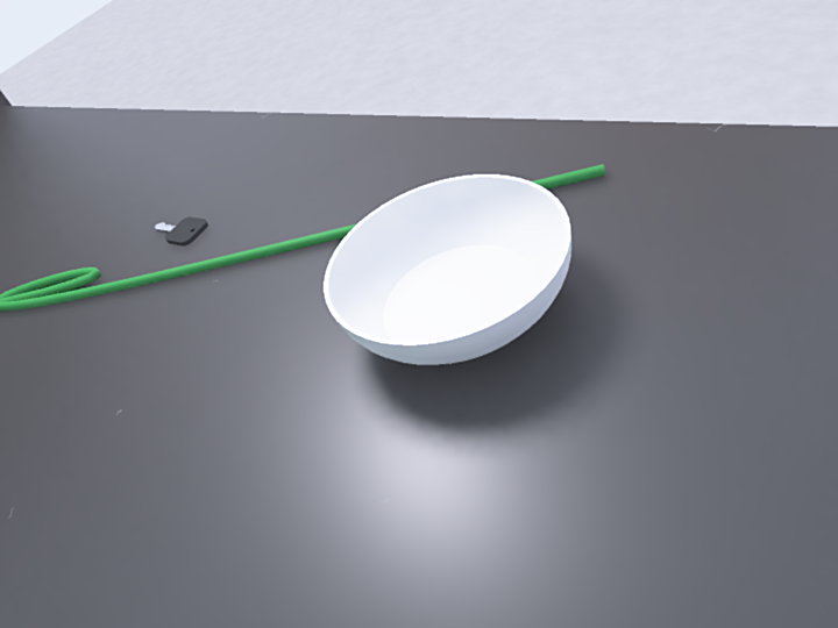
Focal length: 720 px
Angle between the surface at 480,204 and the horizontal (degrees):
64
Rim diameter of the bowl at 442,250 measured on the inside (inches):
4.9
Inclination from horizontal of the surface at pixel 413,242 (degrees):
48
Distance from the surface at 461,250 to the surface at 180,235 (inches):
9.2
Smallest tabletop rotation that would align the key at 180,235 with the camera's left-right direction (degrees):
31
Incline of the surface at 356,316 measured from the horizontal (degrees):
54
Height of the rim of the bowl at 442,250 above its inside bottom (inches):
1.3
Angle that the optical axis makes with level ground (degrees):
41
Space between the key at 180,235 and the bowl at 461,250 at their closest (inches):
7.0
